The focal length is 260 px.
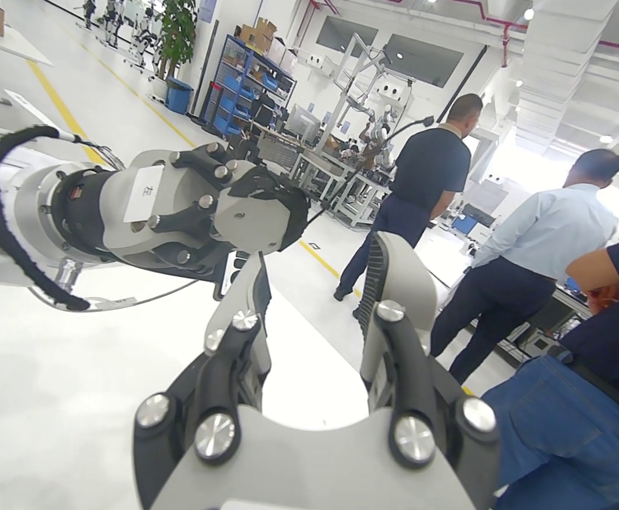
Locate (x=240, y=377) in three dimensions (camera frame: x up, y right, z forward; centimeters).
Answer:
(-3.5, -2.0, 7.6)

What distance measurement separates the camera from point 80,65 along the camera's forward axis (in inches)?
160.17

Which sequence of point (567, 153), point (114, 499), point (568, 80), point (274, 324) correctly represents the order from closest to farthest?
point (114, 499)
point (274, 324)
point (568, 80)
point (567, 153)

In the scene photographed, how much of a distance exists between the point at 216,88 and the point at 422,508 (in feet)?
18.687

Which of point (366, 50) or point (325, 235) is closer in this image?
point (325, 235)

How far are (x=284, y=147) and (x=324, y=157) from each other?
0.685 m

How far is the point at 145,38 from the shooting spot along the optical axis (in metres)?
5.172

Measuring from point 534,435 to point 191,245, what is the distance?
3.259 feet

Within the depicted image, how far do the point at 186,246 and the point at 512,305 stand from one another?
5.461 ft

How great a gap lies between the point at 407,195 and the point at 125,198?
5.734 ft

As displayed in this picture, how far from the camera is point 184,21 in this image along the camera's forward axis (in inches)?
167.47

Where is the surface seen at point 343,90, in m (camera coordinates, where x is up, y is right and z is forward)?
(2.629, 0.556, 4.099)

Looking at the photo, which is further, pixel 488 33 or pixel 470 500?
pixel 488 33

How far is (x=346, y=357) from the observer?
1.714 m

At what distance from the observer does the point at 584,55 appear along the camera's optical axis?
10.598ft

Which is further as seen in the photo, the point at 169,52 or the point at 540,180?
the point at 540,180

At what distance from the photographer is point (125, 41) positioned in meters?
5.349

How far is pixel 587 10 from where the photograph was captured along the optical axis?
2.736 metres

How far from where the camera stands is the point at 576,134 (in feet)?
16.043

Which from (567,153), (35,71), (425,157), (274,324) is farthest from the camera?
(567,153)

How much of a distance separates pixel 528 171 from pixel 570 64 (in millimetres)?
2281

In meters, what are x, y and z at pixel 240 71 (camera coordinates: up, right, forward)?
(3.150, -1.166, 4.453)

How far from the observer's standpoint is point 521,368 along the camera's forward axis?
2.534 ft
